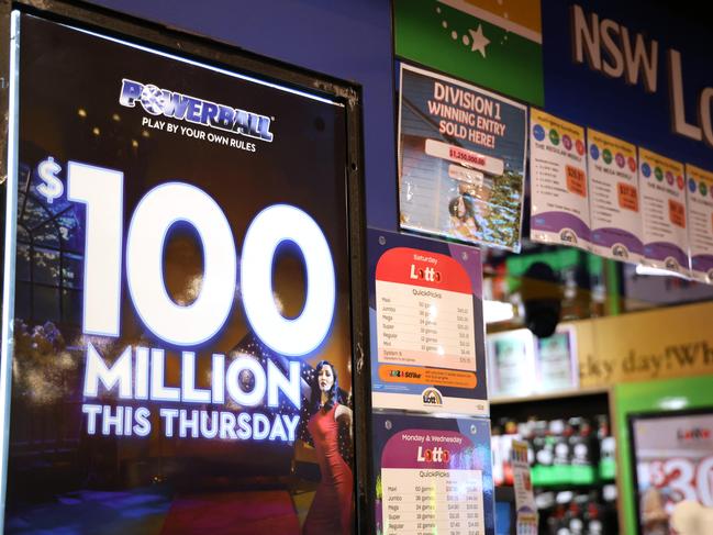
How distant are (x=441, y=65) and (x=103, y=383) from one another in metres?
1.37

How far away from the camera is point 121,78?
2045mm

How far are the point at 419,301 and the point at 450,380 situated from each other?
0.72 feet

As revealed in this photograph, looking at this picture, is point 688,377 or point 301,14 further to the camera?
point 688,377

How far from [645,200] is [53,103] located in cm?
220

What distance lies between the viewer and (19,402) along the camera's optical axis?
1765 mm

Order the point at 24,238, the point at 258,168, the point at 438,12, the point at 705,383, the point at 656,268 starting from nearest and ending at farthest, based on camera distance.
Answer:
1. the point at 24,238
2. the point at 258,168
3. the point at 438,12
4. the point at 656,268
5. the point at 705,383

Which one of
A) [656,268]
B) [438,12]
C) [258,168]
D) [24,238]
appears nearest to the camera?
[24,238]

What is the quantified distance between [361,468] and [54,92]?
41.0 inches

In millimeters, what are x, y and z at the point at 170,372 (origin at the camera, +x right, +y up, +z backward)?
(-361, -205, -1991)

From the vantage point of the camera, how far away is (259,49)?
2.36m

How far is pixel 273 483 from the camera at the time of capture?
6.91 ft

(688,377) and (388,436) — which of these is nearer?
(388,436)

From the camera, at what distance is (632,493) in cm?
644

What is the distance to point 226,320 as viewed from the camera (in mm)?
2109

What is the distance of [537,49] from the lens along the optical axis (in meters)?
3.14

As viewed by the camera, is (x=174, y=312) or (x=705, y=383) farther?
(x=705, y=383)

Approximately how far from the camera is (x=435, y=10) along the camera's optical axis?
281 centimetres

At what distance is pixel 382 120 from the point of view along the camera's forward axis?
2.61m

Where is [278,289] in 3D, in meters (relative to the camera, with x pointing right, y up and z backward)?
(-0.17, -0.05, -2.22)

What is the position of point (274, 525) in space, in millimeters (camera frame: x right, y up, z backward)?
(-169, -529, -2096)

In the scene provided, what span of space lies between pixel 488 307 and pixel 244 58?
4654 millimetres

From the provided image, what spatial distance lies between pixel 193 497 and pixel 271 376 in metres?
0.32
